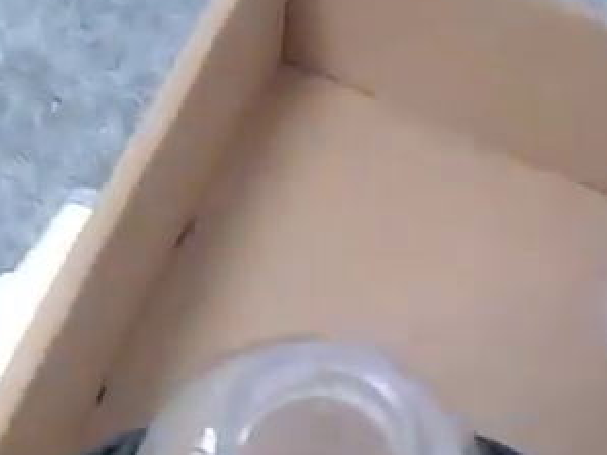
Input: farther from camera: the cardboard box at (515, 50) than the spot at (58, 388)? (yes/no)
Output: yes
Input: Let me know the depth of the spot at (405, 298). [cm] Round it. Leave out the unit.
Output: 21
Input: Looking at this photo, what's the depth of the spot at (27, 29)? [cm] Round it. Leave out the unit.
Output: 24
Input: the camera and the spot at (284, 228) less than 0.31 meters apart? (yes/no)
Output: yes
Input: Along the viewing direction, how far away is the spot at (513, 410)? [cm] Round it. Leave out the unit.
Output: 20
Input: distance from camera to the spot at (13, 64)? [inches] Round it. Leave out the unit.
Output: 9
